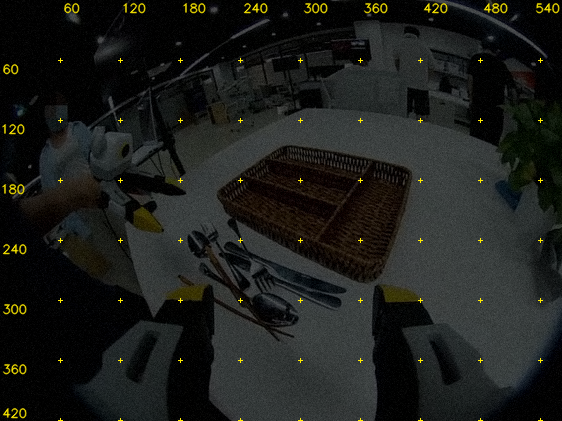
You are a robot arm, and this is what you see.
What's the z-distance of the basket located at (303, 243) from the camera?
0.9 feet

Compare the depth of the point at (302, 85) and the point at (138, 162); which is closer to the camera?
The point at (138, 162)

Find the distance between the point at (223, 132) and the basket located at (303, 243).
13.5 feet

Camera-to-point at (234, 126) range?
12.8 feet

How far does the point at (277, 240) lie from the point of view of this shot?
1.0 feet

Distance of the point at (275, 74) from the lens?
15.5 feet

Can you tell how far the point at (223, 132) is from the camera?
12.2 feet

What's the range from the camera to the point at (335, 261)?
0.8 feet

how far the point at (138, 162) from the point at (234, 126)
12.6 feet

